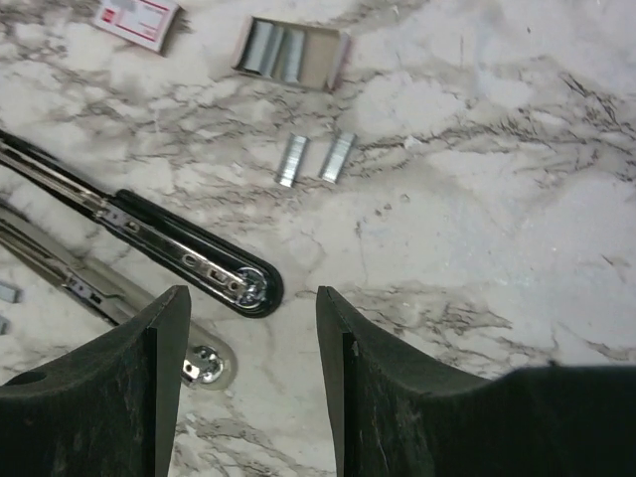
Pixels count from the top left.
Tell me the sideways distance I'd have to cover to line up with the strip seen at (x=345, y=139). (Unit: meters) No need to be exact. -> 0.06 m right
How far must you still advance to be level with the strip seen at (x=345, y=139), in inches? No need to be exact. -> 6 in
